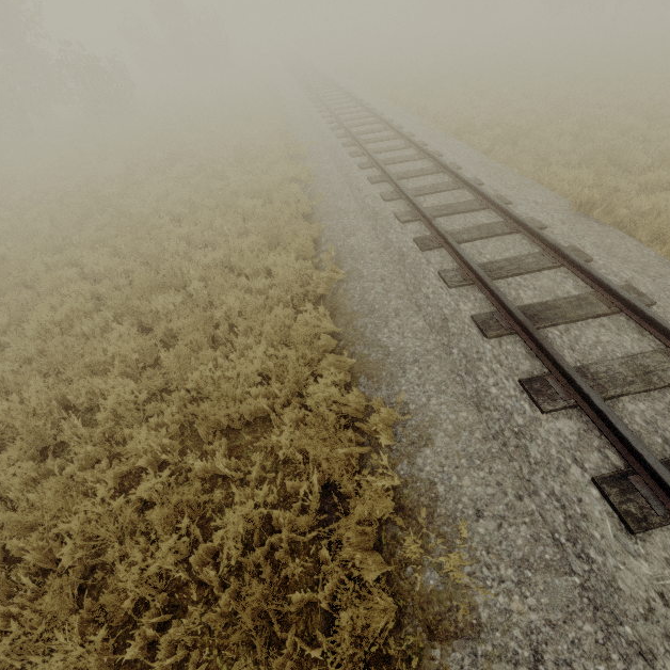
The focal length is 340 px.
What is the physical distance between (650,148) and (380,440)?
41.6 ft

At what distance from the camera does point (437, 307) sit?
17.3 feet

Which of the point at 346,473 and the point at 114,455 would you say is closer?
the point at 346,473

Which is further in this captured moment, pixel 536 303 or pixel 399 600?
pixel 536 303

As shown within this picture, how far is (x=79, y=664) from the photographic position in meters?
2.89

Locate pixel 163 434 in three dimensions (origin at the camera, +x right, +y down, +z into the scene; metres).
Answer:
(-2.27, 1.33, 4.55)

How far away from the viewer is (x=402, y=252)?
6.54m

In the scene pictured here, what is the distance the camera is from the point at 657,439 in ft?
11.2

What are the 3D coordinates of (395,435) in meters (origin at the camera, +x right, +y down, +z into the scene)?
(0.72, 1.19, 4.02)

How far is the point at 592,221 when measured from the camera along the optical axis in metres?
6.94

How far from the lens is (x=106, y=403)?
467cm

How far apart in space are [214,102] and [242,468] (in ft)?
85.9

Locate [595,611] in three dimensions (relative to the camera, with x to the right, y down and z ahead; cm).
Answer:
(204, 216, 264)

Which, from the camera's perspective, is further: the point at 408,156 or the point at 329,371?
the point at 408,156

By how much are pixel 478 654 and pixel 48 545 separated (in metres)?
4.35

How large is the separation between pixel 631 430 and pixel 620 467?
0.37 meters

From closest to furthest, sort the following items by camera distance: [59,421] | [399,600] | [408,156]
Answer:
[399,600]
[59,421]
[408,156]

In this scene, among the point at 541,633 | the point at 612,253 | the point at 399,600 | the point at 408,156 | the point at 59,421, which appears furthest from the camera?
the point at 408,156

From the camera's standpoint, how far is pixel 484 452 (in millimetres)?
3650

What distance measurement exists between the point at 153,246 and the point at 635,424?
893 centimetres

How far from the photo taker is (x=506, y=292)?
5.31 metres

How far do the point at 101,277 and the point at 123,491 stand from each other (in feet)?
19.1

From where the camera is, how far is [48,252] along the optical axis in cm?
841
